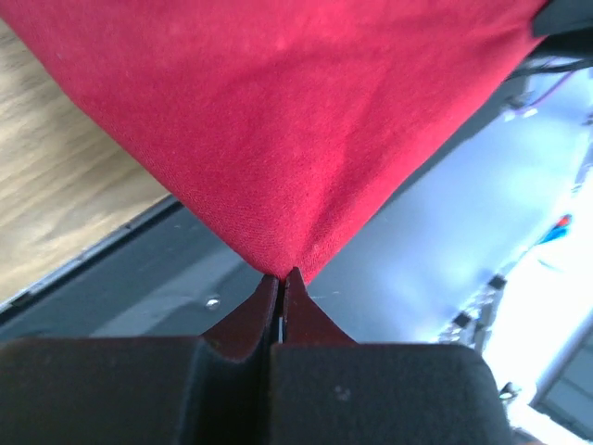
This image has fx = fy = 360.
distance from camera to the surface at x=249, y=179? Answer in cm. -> 16.7 cm
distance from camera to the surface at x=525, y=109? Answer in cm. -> 44.8 cm
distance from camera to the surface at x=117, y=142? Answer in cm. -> 15.6 cm
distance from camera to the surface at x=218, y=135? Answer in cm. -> 17.1 cm
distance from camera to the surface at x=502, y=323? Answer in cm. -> 83.2 cm
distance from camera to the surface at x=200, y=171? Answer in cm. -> 16.2 cm
